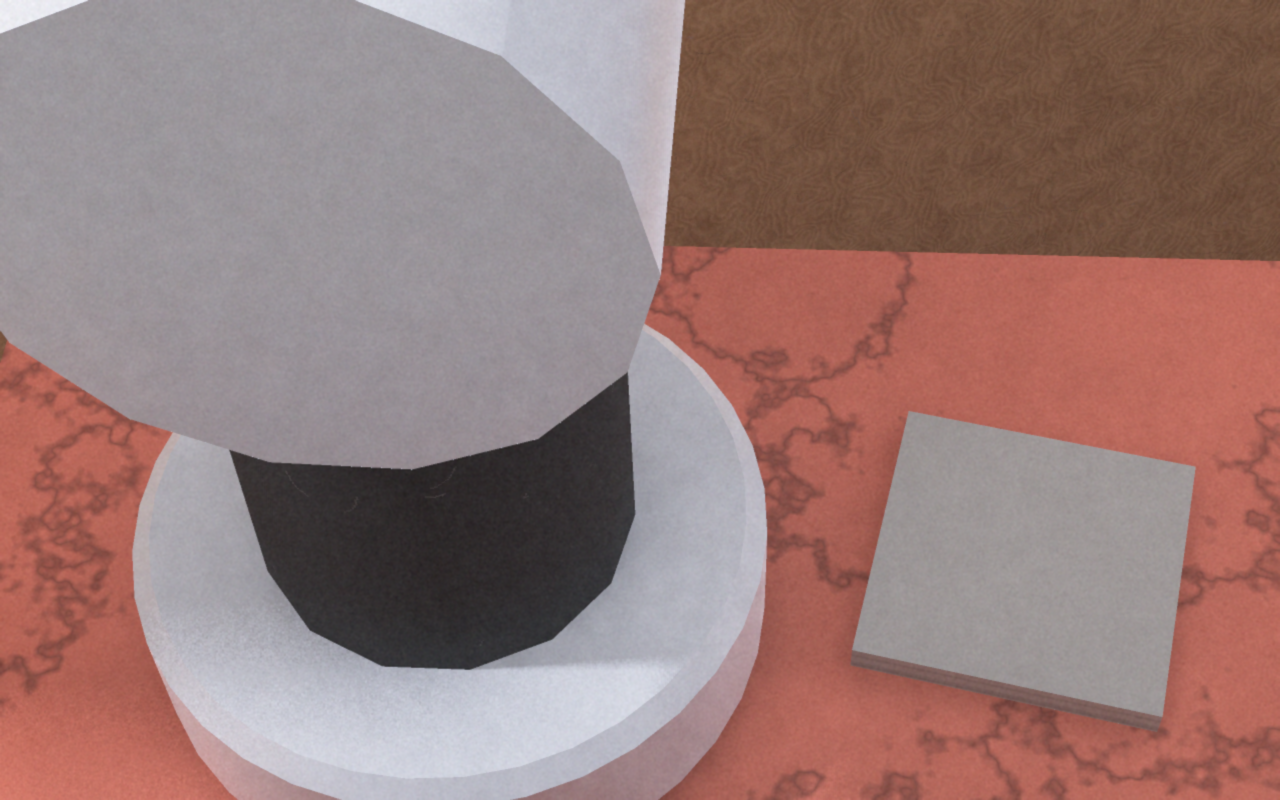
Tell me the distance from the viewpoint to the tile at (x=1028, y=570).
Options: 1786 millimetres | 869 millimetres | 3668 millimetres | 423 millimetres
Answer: 423 millimetres
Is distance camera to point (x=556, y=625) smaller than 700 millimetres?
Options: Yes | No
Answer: Yes
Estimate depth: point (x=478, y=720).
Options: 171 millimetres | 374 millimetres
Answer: 374 millimetres
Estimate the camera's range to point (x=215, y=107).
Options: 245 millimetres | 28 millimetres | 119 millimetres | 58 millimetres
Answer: 245 millimetres
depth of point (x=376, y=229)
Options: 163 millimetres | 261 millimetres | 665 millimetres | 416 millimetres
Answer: 261 millimetres
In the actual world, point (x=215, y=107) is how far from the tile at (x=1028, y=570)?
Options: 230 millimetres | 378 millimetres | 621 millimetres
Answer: 230 millimetres
